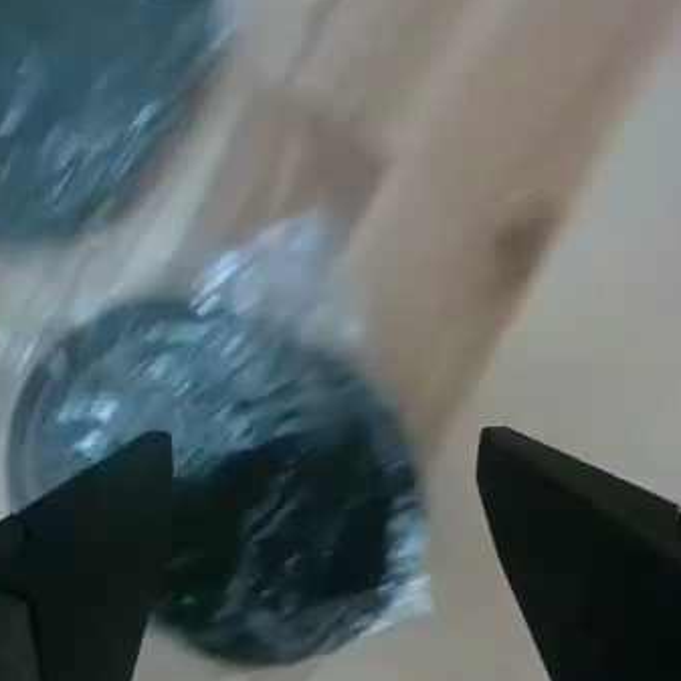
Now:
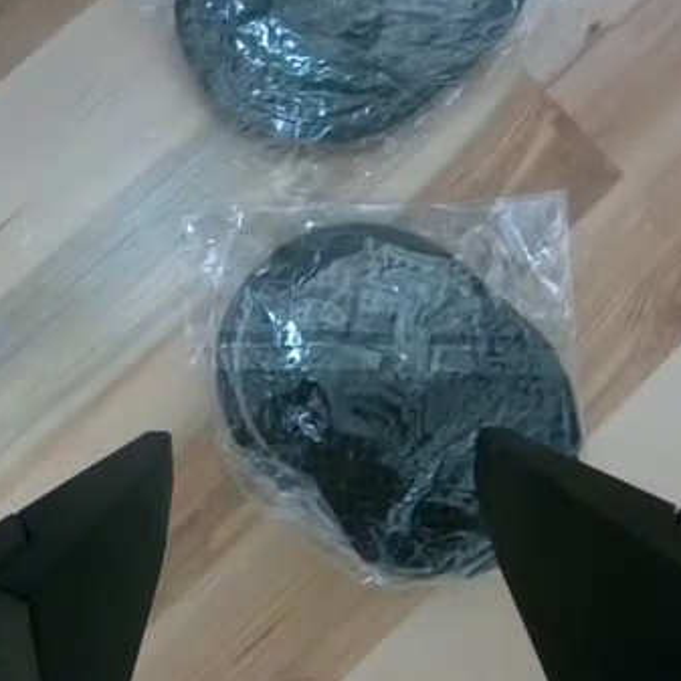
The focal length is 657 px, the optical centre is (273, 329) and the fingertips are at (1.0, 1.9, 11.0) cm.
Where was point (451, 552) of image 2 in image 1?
[312, 631]
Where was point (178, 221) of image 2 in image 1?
out of view
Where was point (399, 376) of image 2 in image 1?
[201, 461]
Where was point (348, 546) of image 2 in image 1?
[196, 659]
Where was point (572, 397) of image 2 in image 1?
[397, 423]
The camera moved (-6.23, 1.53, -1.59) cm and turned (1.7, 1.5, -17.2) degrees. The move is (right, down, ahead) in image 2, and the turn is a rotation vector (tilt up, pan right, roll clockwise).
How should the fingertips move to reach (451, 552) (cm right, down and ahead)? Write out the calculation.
In image 1: (312, 631)
Lens distortion: small
With the camera's turn undone = (312, 631) rotated by (-1.7, -1.5, 17.2) degrees = (200, 650)
Shift in x = 200 - 451 = -251 px
Pixels from centre = 200 - 273 = -73 px
Depth = (focal length * move right - pixels from centre * move ahead) / shift = (657 * (-6.23) - (-73) * (-1.59)) / (-251) = (-4093.11 - 116.07) / (-251) = -4209.18 / (-251) = 16.8 cm
Right of the camera = (x - centre x) * depth / focal length = (451 - 273) * 16.8 / 657 = 4.6 cm
Down from the camera = (y - centre y) * depth / focal length = (552 - 329) * 16.8 / 657 = 5.7 cm
From the fingertips = (right, down, depth) - fingertips = (4.6, 5.7, 16.8) - (1.0, 1.9, 11.0) = (3.6, 3.8, 5.8) cm
Would closing now pinch that exact spot? no
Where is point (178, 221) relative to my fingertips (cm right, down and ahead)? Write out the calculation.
In image 1: out of view, so can't triangulate
Depth: about 17.7 cm
Right of the camera = (x - centre x) * depth / focal length = (178 - 273) * 17.7 / 657 = -2.6 cm
Down from the camera = (y - centre y) * depth / focal length = (221 - 329) * 17.7 / 657 = -2.9 cm
From the fingertips = (right, down, depth) - fingertips = (-2.6, -2.9, 17.7) - (1.0, 1.9, 11.0) = (-3.6, -4.8, 6.7) cm
Would closing now pinch that exact spot? no
